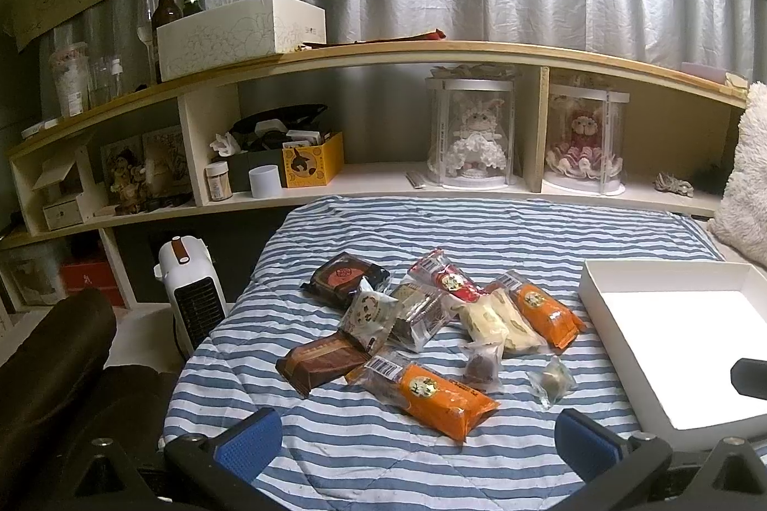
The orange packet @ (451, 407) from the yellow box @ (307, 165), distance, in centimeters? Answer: Roughly 66cm
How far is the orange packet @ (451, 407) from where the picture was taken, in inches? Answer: Roughly 13in
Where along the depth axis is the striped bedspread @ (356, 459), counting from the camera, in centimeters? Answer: Roughly 32cm
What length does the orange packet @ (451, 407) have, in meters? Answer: Roughly 0.11m
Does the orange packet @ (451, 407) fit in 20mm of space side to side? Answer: No
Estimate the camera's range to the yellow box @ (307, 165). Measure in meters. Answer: Roughly 0.80m
